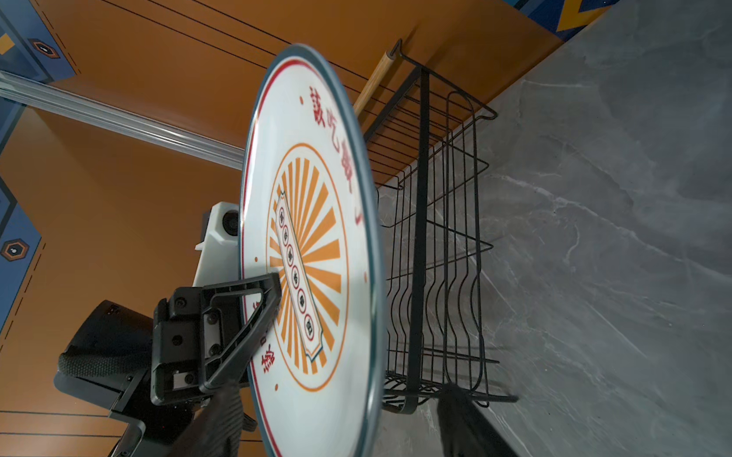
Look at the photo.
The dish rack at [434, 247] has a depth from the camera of 22.0 in.
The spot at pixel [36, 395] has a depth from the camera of 21.4 in.
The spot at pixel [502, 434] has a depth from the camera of 14.1 in.
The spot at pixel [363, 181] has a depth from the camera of 3.4 in.
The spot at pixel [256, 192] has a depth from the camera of 8.2 in.
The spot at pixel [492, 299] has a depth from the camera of 16.4 in.
